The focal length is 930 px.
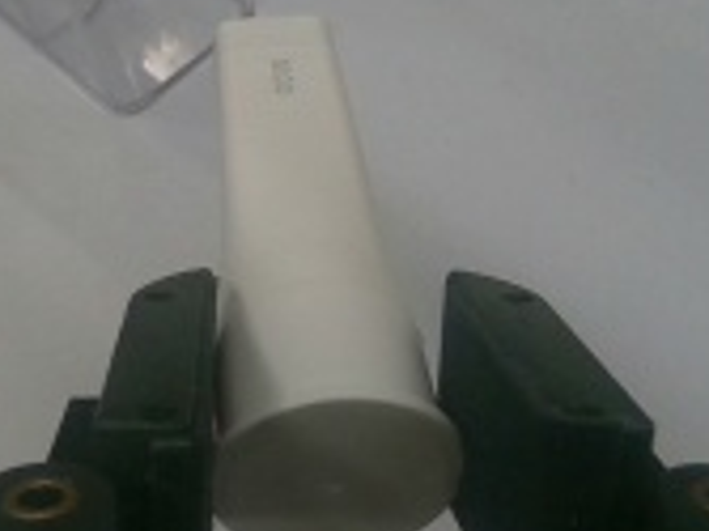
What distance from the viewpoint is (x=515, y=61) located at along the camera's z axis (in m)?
0.295

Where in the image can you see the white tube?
(307, 290)

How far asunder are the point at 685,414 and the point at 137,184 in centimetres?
16.2

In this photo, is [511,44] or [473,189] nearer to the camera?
[473,189]

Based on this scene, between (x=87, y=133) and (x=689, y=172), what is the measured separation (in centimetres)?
17.7

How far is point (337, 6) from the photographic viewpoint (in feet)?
0.990

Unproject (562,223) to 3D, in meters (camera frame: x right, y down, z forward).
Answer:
(0.057, -0.012, 0.270)

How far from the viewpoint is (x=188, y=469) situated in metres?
0.071

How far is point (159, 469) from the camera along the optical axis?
7.1cm

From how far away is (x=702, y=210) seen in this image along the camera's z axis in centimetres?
27.3

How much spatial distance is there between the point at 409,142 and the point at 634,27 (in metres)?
0.082

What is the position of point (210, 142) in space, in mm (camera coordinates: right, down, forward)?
(-44, -37, 277)

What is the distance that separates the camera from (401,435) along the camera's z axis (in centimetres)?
9.0

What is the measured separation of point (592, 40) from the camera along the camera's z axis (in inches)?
11.79

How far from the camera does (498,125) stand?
0.930ft

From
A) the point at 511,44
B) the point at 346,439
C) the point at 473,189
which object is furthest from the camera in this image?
the point at 511,44

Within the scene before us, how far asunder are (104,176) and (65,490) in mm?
215

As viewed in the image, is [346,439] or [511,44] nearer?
[346,439]
